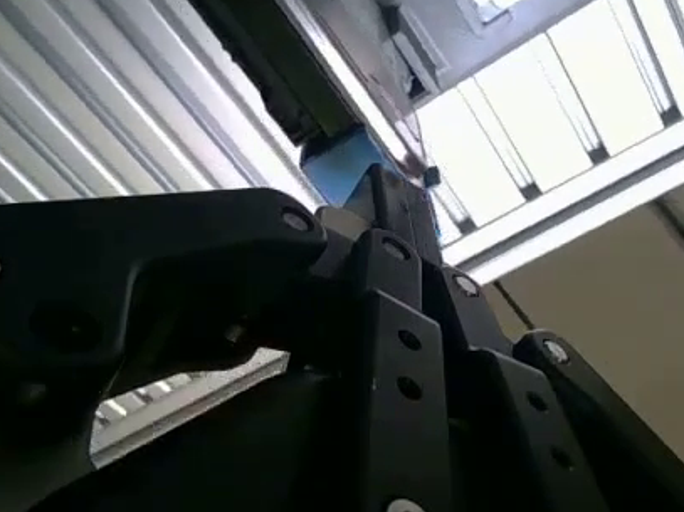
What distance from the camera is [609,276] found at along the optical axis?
0.506 metres

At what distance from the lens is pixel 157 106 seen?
1.082ft

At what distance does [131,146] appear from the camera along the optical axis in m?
0.344

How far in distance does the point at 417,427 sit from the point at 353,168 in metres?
0.103

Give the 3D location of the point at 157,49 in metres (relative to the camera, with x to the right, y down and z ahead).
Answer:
(-0.087, -0.098, 0.314)

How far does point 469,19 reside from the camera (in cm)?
28.3

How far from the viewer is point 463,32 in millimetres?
295

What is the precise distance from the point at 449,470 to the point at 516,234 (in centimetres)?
30.8

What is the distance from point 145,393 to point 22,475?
39.5 centimetres

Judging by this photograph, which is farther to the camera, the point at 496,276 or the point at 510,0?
the point at 496,276

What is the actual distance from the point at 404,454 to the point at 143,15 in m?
0.284

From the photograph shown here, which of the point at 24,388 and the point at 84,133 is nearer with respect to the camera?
the point at 24,388

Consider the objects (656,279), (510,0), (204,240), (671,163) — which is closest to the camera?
(204,240)

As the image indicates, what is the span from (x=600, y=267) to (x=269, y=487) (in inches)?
18.86

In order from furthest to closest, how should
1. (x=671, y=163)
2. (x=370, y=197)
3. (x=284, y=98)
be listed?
(x=671, y=163), (x=284, y=98), (x=370, y=197)

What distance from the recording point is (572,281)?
1.661ft

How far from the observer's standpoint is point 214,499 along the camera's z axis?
0.067 meters

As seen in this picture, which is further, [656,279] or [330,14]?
[656,279]

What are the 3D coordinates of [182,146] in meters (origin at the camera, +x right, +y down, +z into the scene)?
(-0.082, -0.056, 0.343)

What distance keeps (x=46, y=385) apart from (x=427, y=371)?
0.151 feet

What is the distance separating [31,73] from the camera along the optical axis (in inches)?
12.67

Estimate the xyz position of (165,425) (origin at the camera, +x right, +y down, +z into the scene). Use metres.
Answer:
(-0.119, 0.115, 0.460)

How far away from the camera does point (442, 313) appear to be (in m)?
0.116
